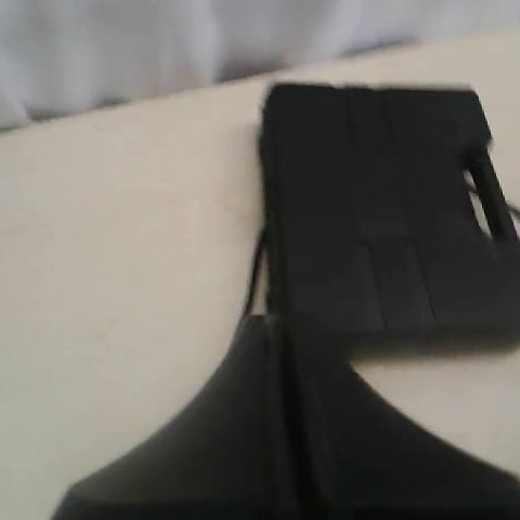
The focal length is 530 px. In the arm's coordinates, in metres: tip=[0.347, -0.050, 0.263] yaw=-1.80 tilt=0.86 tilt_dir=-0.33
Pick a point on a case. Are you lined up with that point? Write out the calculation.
Case: pixel (388, 206)
Spot straight below the gripper: (226, 479)
Offset right in the picture ≈ 0.117 m
Offset up in the picture ≈ 0.199 m
Picture right, in the arm's axes = (cos(yaw), sin(yaw)) = (cos(-1.80), sin(-1.80)) = (-0.227, -0.974)
Picture up, in the arm's axes = (-sin(yaw), cos(yaw)) = (0.974, -0.227)
Move = offset right · picture right + offset up · picture up = 0.117 · (-0.227, -0.974) + 0.199 · (0.974, -0.227) = (0.167, -0.159) m
New position = tip + move = (0.347, -0.050) + (0.167, -0.159) = (0.514, -0.209) m
Distance to move = √(0.167² + (-0.159)²) = 0.231 m
Lined up (within 0.02 m)? 0.231 ≥ 0.02, so no
